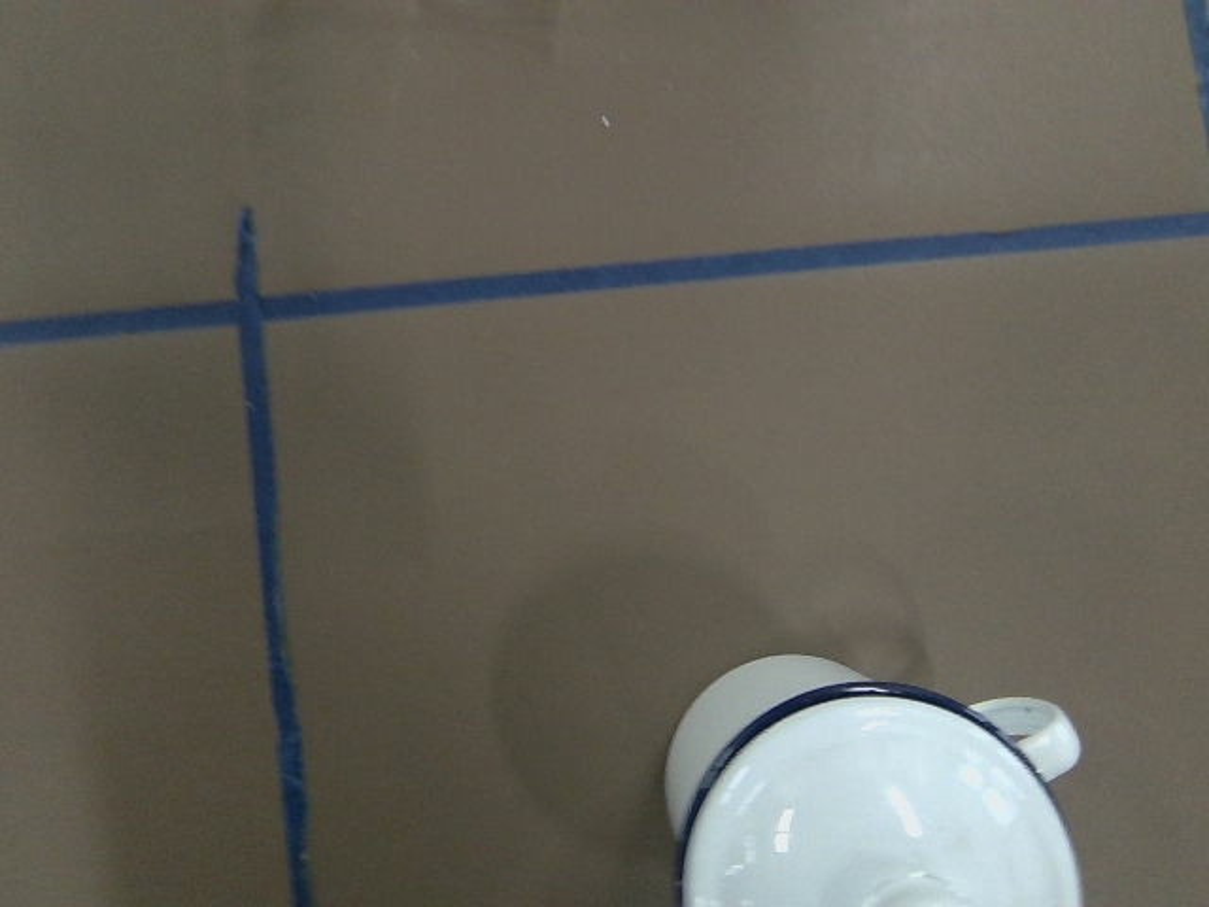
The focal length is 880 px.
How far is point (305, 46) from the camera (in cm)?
35.1
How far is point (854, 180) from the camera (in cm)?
35.3
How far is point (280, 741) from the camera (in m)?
0.34
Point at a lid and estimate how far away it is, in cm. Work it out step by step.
Pixel: (871, 794)
Endpoints: (698, 795), (1049, 795)
Size in pixels = 1049 - 698 = 351 px
Real size ≈ 9.5 cm
Depth = focal length * real size / size in pixels = 880 * 9.5 / 351 = 23.8 cm
